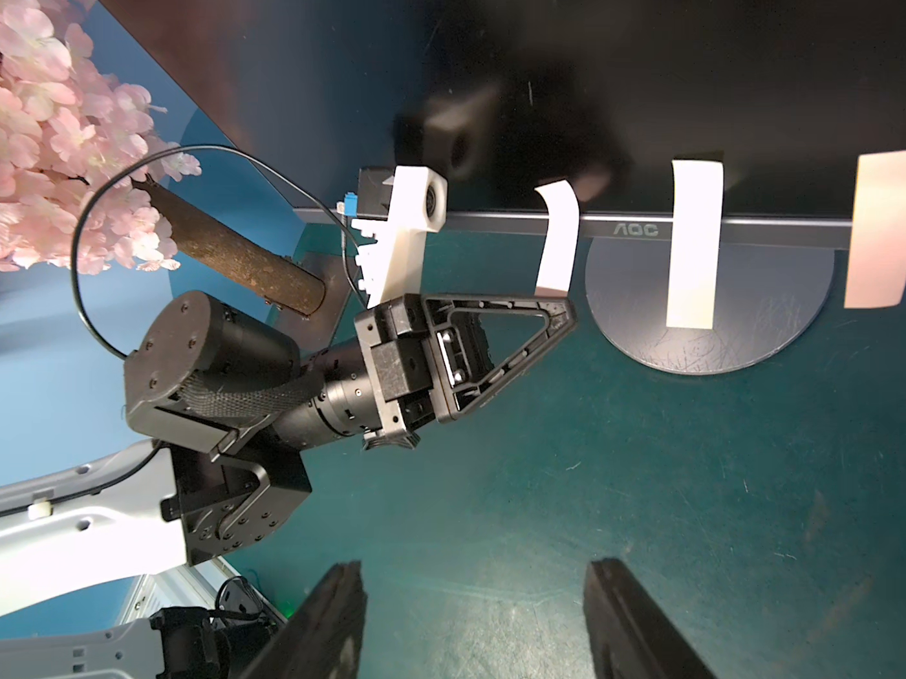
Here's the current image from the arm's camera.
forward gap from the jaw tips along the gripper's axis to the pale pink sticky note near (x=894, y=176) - 0.106 m
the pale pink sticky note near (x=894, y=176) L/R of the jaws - right
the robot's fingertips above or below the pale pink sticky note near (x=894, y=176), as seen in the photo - below
